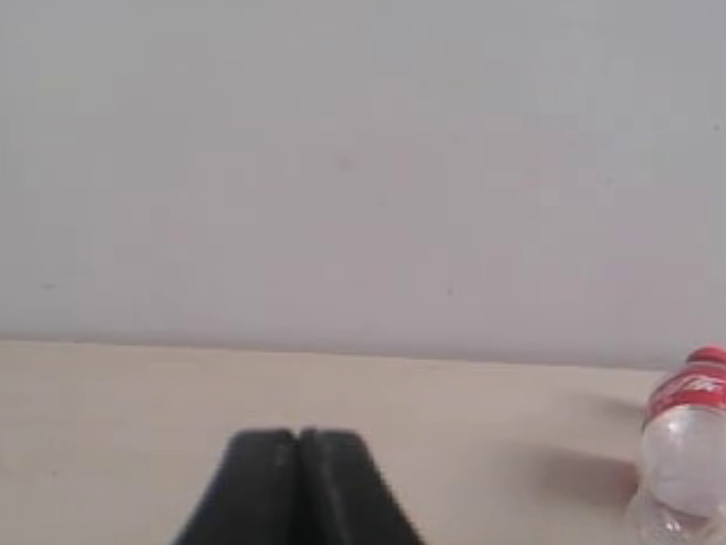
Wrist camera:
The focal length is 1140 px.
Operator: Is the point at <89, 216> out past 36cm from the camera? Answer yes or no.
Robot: yes
